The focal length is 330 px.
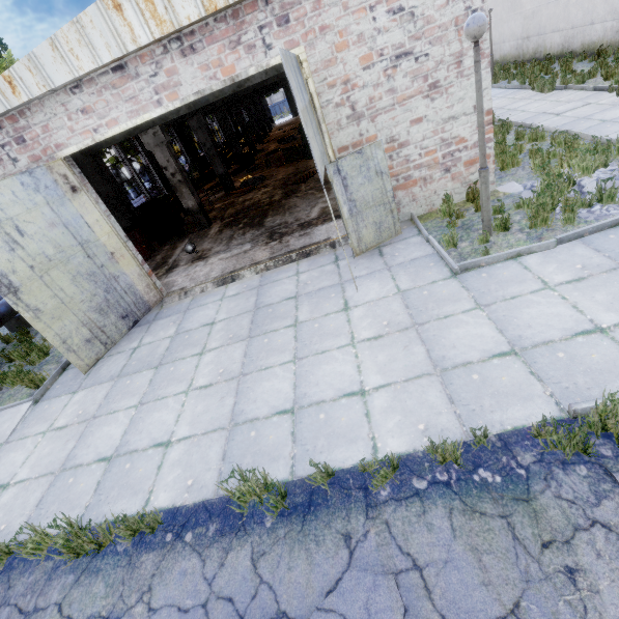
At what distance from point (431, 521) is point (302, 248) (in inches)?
274

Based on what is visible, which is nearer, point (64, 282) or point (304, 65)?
point (304, 65)

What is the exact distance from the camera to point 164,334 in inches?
310

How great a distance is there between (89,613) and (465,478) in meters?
4.06

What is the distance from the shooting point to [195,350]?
6810 mm

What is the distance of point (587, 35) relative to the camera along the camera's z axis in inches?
601

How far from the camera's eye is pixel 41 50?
20.2ft

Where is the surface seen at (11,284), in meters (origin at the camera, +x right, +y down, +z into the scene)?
(-5.59, -0.47, 6.39)

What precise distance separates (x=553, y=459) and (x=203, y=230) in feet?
44.6

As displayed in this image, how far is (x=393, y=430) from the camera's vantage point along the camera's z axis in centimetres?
387

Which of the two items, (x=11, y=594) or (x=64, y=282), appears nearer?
(x=11, y=594)

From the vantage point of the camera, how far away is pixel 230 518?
147 inches

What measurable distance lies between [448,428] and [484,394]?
2.05 feet

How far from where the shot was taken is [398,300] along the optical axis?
19.0 ft

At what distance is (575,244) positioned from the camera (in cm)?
533

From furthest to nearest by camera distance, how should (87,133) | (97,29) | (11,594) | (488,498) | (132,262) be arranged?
(132,262)
(87,133)
(97,29)
(11,594)
(488,498)

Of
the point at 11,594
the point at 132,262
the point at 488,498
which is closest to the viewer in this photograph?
the point at 488,498

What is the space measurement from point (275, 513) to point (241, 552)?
470 millimetres

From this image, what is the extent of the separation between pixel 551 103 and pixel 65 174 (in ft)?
51.0

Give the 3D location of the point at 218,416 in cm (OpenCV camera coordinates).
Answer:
(-138, 162, 509)

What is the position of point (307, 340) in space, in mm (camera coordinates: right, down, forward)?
(-27, 544, 5794)

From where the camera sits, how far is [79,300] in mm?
7424

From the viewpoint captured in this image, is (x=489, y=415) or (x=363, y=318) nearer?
(x=489, y=415)
